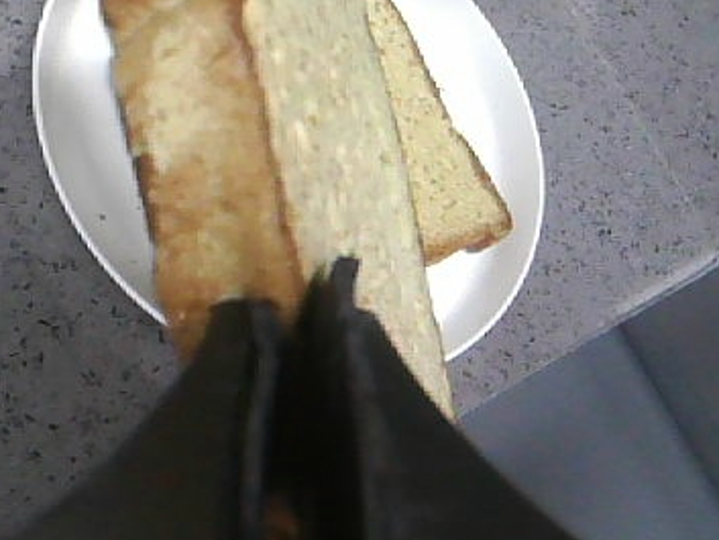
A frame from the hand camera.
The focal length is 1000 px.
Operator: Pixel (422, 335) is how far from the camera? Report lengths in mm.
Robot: Estimated at 180 mm.
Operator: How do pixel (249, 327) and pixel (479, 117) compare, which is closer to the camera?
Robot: Pixel (249, 327), it seems.
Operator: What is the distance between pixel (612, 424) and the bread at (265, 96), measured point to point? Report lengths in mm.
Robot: The distance is about 1407 mm.
